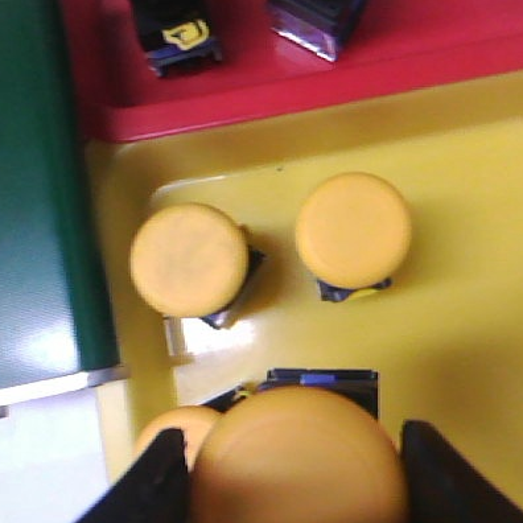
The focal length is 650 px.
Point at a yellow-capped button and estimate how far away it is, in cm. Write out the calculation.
Location: (300, 491)
Opposite edges: (192, 500), (406, 500)
Size in pixels = 406 − 192 = 214 px
True size ≈ 3.3 cm
Depth = focal length × true size ÷ size in pixels = 650 × 3.3 ÷ 214 = 10.0 cm
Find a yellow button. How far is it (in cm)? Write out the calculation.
Location: (353, 225)
Opposite edges: (313, 272), (395, 190)
Size in pixels = √((395 − 313)² + (272 − 190)²) = 116 px
True size ≈ 3.8 cm
Depth = focal length × true size ÷ size in pixels = 650 × 3.8 ÷ 116 = 21.3 cm
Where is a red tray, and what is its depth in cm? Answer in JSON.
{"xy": [411, 42], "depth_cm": 29.0}
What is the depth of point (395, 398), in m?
0.283
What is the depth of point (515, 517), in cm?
8.3
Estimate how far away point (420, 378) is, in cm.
28.3
